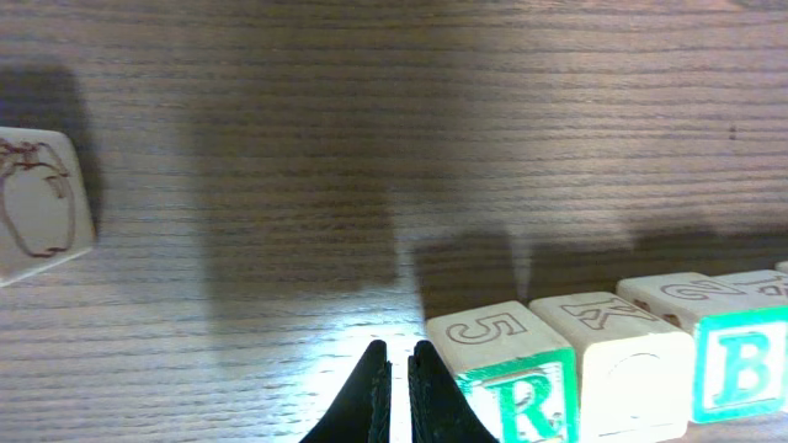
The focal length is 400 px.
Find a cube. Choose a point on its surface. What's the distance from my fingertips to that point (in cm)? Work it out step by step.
Where the fingertips would meet: at (393, 363), depth ≈ 9.5 cm
Cube: at (44, 213), depth ≈ 8.4 cm
Ahead = object depth - fingertip depth = 8.4 - 9.5 = -1.1 cm
Right of the fingertips ≈ -7.4 cm
Down from the fingertips ≈ -3.6 cm
Straight-line distance = sqrt(ahead^2 + right^2 + down^2) = sqrt((-1.1)^2 + (-7.4)^2 + (-3.6)^2) = 8.3 cm
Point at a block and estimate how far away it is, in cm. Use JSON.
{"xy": [507, 356], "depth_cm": 9.2}
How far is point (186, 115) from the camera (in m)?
0.100
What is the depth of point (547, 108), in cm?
11.5
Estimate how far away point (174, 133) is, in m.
0.100
